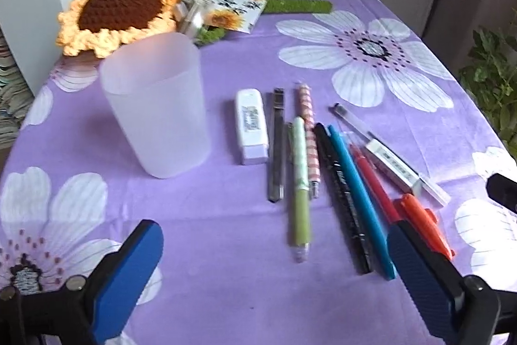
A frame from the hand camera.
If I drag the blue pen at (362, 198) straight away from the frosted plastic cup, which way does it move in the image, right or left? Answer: right
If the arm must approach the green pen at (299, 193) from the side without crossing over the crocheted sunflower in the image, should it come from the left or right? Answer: right
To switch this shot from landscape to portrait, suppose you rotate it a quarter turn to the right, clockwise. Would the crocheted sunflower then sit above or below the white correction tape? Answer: above
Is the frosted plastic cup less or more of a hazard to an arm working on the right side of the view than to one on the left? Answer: less
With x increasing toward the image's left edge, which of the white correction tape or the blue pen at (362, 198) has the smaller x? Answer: the blue pen
